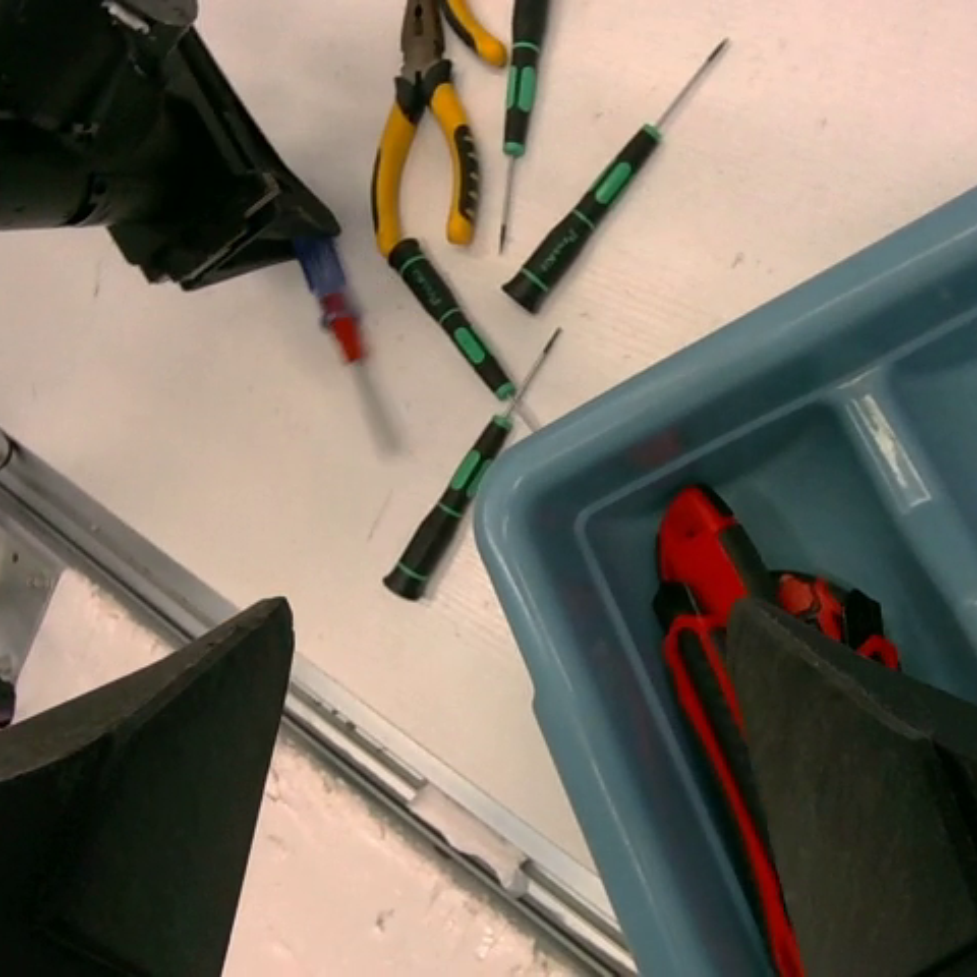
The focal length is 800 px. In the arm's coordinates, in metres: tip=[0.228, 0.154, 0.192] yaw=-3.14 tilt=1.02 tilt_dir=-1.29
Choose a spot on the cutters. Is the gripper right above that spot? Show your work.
Cutters: pixel (699, 552)
Where the gripper would land: (692, 604)
Error right in the picture ≈ 0.002 m
Error up in the picture ≈ 0.019 m
Picture right, in the arm's axes = (cos(yaw), sin(yaw)) = (cos(-3.14), sin(-3.14)) = (-1.000, -0.002)
Picture up, in the arm's axes = (-sin(yaw), cos(yaw)) = (0.002, -1.000)
Move = error right × picture right + error up × picture up = 0.002 × (-1.000, -0.002) + 0.019 × (0.002, -1.000) = (-0.002, -0.019) m
New position = tip + move = (0.228, 0.154) + (-0.002, -0.019) = (0.226, 0.135) m
Length of the move = √((-0.002)² + (-0.019)²) = 0.019 m
Lined up (within 0.02 m)? 0.019 < 0.02, so yes
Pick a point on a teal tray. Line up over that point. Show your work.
Teal tray: pixel (558, 591)
Where the gripper would land: (692, 604)
Error right in the picture ≈ -0.038 m
Error up in the picture ≈ 0.005 m
Picture right, in the arm's axes = (cos(yaw), sin(yaw)) = (cos(-3.14), sin(-3.14)) = (-1.000, -0.002)
Picture up, in the arm's axes = (-sin(yaw), cos(yaw)) = (0.002, -1.000)
Move = error right × picture right + error up × picture up = -0.038 × (-1.000, -0.002) + 0.005 × (0.002, -1.000) = (0.038, -0.005) m
New position = tip + move = (0.228, 0.154) + (0.038, -0.005) = (0.266, 0.149) m
Length of the move = √(0.038² + (-0.005)²) = 0.038 m
Lined up already (within 0.02 m)? 0.038 ≥ 0.02, so no
